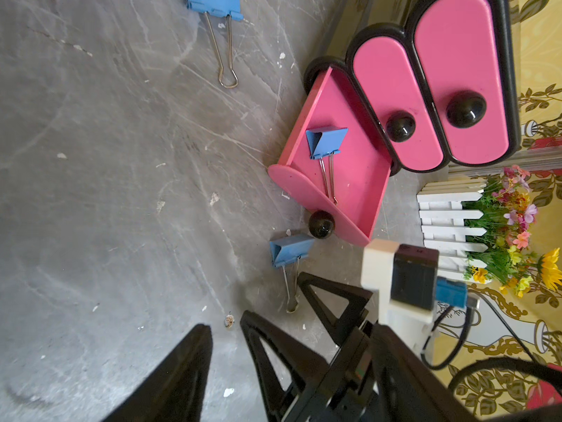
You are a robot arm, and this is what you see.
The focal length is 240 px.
Tell which is farther away: the spot at (70, 399) or the spot at (309, 247).
=> spot at (309, 247)
Which is farther away in this picture, the spot at (324, 256) or the spot at (319, 146)?
=> spot at (324, 256)
For this photo, is the spot at (306, 46) or the spot at (286, 154) closer to the camera?
=> spot at (286, 154)
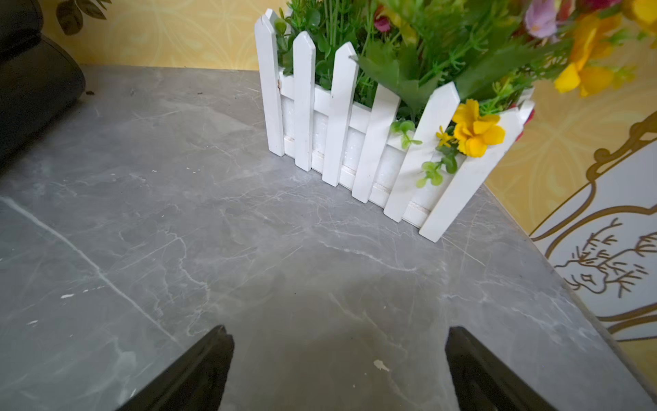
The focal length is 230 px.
Tell which is farther away: the spot at (418, 395) or the spot at (326, 30).
=> spot at (326, 30)
Which is farther away in this picture, the spot at (107, 69) or the spot at (259, 282)?
=> spot at (107, 69)
For this photo, is the spot at (196, 398) or the spot at (350, 149) closer to the camera?
=> spot at (196, 398)
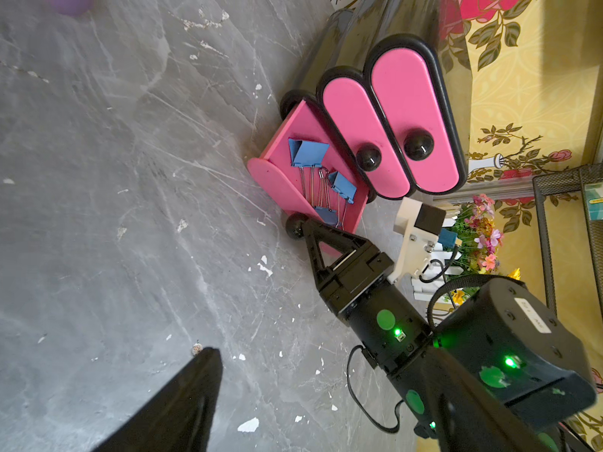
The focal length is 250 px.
Tell which is farther away: the spot at (124, 120) or the spot at (480, 168).
=> spot at (480, 168)
Which is farther away in this picture, the spot at (56, 96) or the spot at (274, 373)?
=> spot at (274, 373)
For this photo, is the spot at (585, 183) or the spot at (64, 437) closer to the camera?
=> spot at (64, 437)
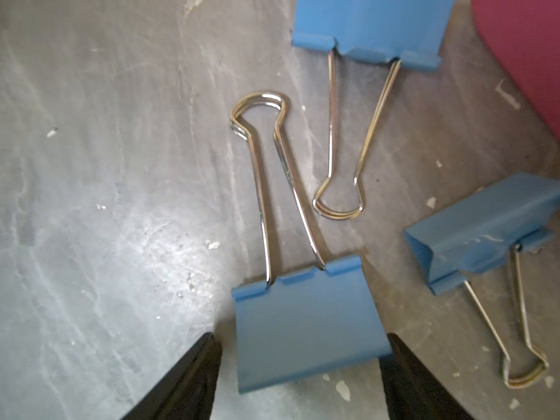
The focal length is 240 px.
Tell which is farther away: the spot at (55, 22) or the spot at (402, 399).
=> spot at (55, 22)
Which is farther away in this picture, the spot at (373, 342) or the spot at (65, 25)?
=> spot at (65, 25)
